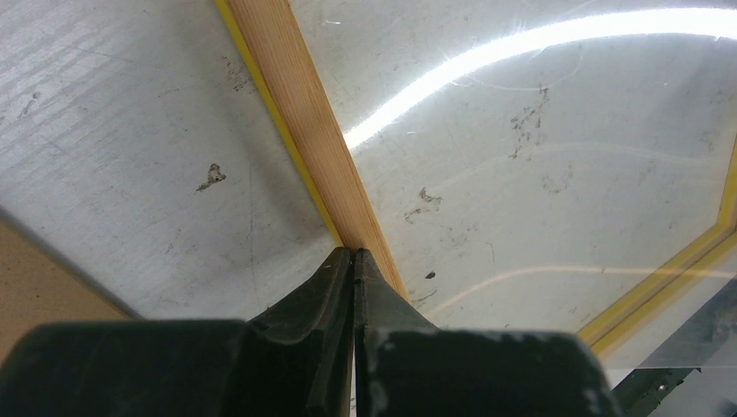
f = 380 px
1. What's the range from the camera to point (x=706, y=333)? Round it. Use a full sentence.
The distance between the lens and point (x=706, y=333) is 44 centimetres.
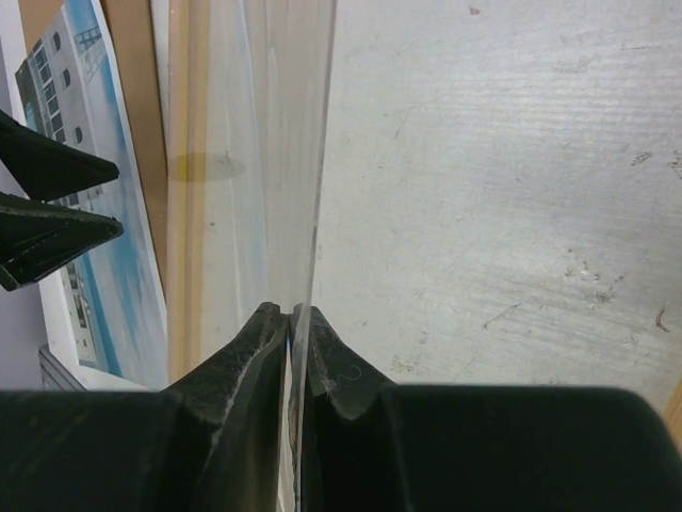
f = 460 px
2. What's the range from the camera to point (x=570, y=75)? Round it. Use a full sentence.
The distance between the lens and point (x=570, y=75) is 18 centimetres.
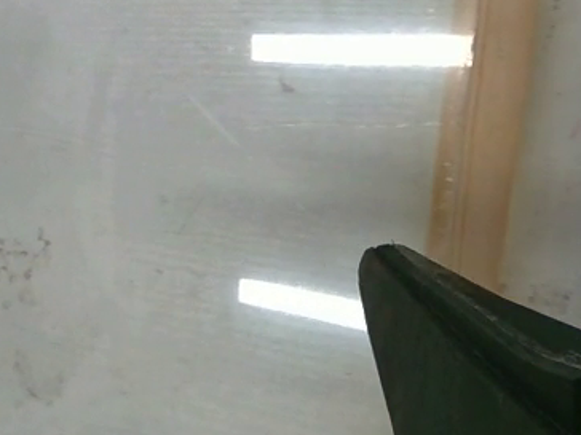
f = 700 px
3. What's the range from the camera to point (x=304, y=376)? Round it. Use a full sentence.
The distance between the lens and point (x=304, y=376) is 24 centimetres.
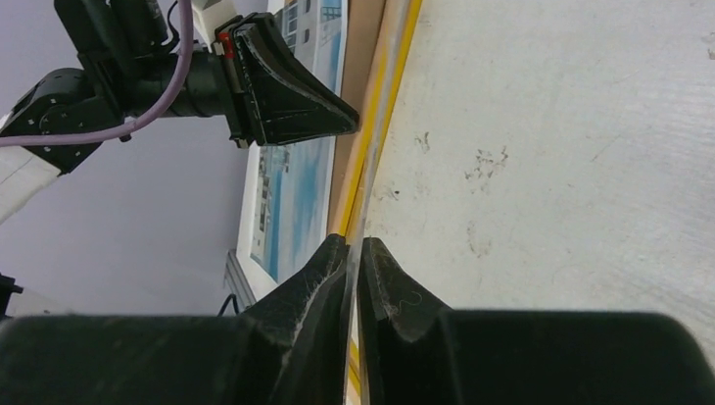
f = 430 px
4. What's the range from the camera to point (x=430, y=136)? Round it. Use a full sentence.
The distance between the lens and point (x=430, y=136) is 32 centimetres.
